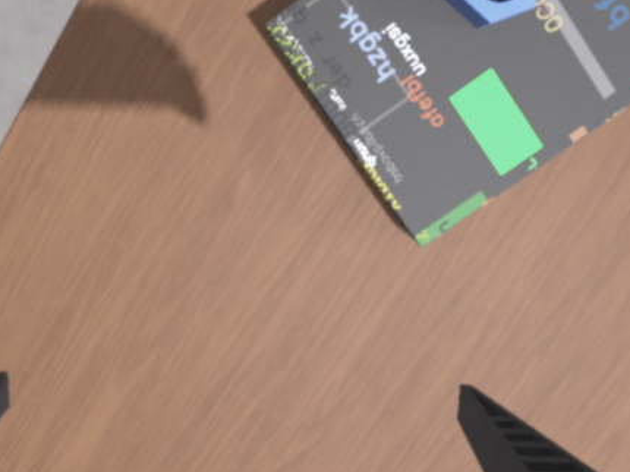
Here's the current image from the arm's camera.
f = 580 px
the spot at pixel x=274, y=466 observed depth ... 38 centimetres.
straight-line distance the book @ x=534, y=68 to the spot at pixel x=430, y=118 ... 6 centimetres.
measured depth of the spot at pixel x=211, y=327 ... 36 centimetres.
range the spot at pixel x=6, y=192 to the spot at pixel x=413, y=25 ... 25 centimetres.
